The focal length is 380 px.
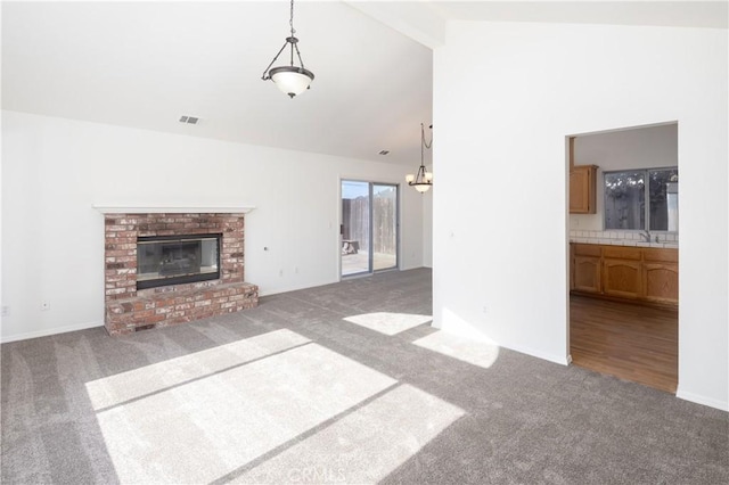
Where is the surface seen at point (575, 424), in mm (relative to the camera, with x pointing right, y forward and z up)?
(1389, 2477, -1195)

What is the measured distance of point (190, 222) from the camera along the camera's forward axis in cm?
538

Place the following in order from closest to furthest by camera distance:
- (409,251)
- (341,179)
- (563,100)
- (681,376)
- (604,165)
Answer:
(681,376) → (563,100) → (604,165) → (341,179) → (409,251)

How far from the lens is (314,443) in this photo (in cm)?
229

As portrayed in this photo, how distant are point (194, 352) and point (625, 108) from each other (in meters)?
4.45

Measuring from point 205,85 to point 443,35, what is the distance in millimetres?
2784

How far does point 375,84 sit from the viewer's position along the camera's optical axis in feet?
16.8

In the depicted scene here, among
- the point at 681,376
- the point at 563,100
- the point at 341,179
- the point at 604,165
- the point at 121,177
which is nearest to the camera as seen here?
the point at 681,376

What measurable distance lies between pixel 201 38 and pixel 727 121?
4.38m

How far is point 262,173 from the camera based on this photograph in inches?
247

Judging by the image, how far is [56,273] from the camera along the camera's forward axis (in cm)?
439

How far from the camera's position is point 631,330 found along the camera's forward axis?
14.3ft

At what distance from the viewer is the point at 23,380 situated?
3.13m

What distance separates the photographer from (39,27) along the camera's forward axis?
316cm

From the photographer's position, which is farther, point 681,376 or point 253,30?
point 253,30

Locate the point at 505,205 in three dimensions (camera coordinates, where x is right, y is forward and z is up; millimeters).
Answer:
(1433, 3838, 377)

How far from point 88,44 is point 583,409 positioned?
5109mm

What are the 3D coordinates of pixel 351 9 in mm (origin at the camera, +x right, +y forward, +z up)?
(-133, 3812, 2358)

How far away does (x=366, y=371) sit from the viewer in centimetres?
329

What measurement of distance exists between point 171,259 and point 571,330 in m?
5.30

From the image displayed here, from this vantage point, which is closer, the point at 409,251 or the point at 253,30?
the point at 253,30

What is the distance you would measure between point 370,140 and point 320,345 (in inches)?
168

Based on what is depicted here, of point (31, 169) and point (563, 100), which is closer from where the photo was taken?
point (563, 100)
